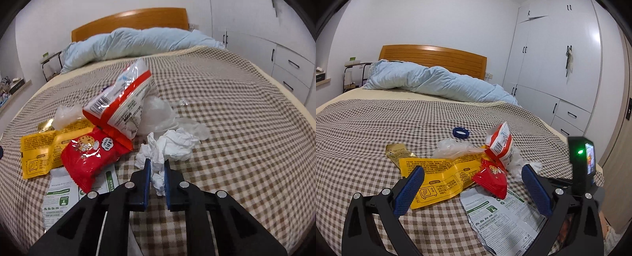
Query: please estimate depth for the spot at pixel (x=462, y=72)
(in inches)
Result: 69.9 inches
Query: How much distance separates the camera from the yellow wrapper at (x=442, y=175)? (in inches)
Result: 7.9 inches
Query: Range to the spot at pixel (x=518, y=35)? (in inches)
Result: 62.9 inches
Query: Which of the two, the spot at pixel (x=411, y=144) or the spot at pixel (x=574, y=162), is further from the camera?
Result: the spot at pixel (x=411, y=144)
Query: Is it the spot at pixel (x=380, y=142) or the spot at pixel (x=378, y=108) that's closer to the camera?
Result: the spot at pixel (x=380, y=142)
